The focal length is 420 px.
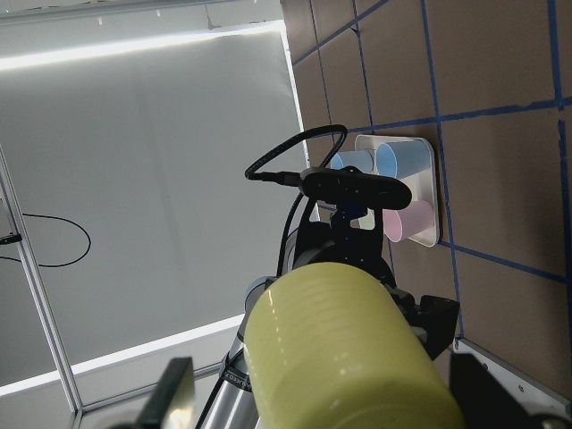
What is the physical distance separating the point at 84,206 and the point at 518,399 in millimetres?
1854

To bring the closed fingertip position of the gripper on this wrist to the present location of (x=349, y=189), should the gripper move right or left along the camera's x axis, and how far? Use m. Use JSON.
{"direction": "right", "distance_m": 0.036}

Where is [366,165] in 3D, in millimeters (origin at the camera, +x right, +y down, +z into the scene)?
(187, -115, 984)

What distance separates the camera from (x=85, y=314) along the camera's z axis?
79.25 inches

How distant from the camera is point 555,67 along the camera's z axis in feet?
1.651

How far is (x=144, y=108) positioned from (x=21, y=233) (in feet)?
3.015

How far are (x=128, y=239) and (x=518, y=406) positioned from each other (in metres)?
2.077

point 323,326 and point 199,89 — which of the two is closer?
point 323,326

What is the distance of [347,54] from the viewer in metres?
1.000

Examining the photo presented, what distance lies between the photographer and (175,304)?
2127mm

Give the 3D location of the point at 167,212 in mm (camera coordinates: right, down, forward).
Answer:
(-593, -11, 2053)

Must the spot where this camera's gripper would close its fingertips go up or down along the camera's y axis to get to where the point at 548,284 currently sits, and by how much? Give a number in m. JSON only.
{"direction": "down", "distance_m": 0.043}

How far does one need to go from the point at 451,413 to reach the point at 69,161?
2072 mm

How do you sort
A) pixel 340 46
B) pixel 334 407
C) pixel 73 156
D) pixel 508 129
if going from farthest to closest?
pixel 73 156 > pixel 340 46 > pixel 508 129 > pixel 334 407

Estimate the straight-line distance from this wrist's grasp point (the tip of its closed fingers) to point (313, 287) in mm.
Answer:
29

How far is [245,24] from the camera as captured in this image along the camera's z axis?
2.016m

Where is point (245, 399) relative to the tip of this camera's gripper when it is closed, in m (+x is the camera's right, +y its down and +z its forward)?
(-0.067, 0.183, 0.380)

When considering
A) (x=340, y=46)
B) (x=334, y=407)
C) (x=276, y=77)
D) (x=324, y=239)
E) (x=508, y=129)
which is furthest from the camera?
(x=276, y=77)

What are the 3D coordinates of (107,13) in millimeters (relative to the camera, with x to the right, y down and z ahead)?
(-534, -595, 1227)

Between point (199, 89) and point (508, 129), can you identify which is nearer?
point (508, 129)

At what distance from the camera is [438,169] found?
0.771 meters

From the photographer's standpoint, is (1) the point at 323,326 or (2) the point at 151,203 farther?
(2) the point at 151,203

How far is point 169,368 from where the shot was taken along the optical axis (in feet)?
0.452

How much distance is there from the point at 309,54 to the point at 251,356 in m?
1.172

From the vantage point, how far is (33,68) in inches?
70.54

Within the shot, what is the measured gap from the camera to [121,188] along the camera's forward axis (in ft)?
6.463

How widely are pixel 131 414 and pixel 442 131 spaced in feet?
4.061
